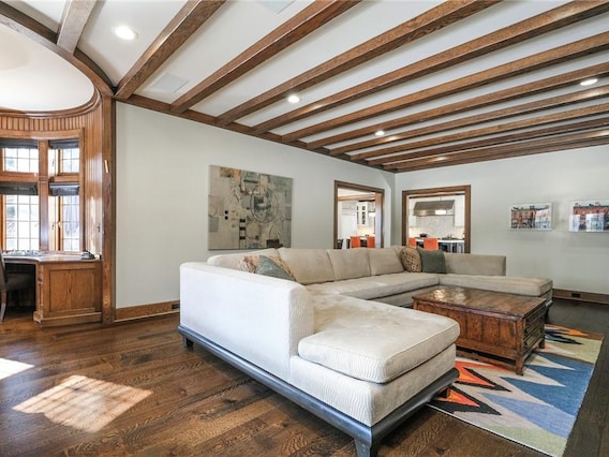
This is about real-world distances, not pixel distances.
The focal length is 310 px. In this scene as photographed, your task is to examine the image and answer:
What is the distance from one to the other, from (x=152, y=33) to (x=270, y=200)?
2812 millimetres

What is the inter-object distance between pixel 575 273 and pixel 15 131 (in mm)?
8838

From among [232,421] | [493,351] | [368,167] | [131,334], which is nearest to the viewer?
[232,421]

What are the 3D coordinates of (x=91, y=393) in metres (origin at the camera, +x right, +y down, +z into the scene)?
(-1.39, 1.07, 2.02)

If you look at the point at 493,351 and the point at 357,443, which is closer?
the point at 357,443

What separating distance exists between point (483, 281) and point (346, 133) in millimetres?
2806

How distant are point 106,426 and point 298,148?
4647 millimetres

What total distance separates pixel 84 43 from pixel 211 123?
1.79m

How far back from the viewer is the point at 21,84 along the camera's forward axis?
11.4 ft

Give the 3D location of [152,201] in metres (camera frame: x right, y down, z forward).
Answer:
(-1.87, -0.34, 3.83)

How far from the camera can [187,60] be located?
114 inches

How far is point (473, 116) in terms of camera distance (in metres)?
4.10

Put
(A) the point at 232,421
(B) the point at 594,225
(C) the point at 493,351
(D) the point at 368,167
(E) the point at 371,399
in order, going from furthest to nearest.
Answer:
(D) the point at 368,167
(B) the point at 594,225
(C) the point at 493,351
(A) the point at 232,421
(E) the point at 371,399

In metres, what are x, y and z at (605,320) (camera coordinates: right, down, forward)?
(3.77, 1.15, 4.01)

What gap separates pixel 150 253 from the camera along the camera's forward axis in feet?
12.5

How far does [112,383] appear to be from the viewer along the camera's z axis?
7.06 feet

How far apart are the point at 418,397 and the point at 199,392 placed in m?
1.37

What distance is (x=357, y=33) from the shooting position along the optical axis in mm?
2457

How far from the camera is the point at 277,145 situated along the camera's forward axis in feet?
17.0

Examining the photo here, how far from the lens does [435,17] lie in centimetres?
216

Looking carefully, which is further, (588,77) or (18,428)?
(588,77)

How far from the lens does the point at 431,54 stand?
2741 mm

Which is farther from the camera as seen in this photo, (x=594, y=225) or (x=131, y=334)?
(x=594, y=225)
